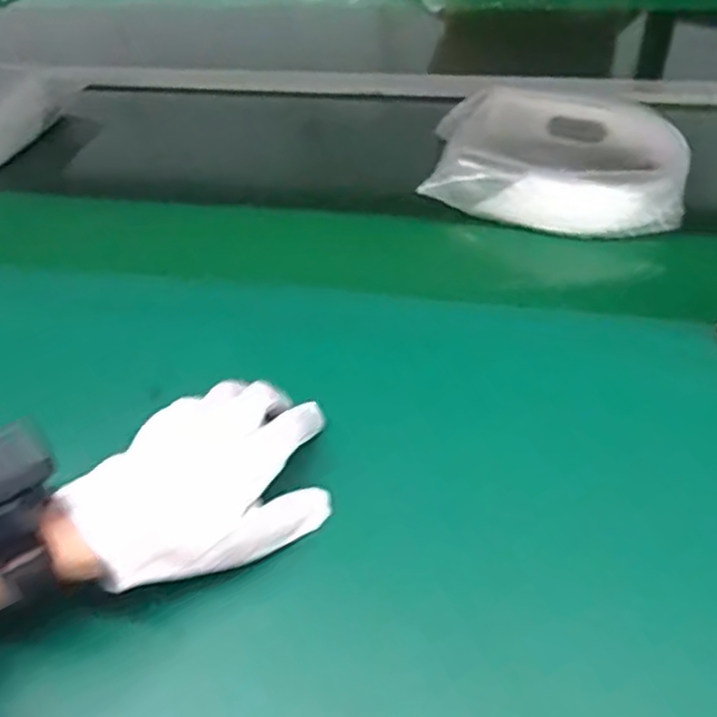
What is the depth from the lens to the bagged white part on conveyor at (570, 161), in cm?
70.4
